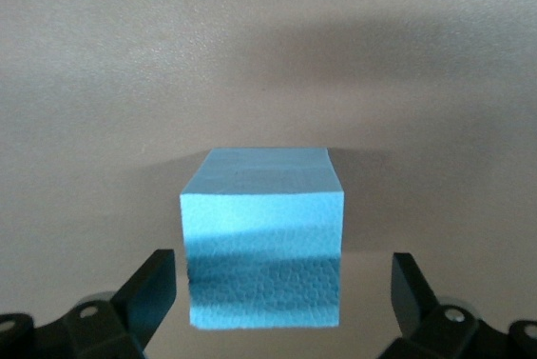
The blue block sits 134 millimetres from the camera.
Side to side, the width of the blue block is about 57 millimetres.
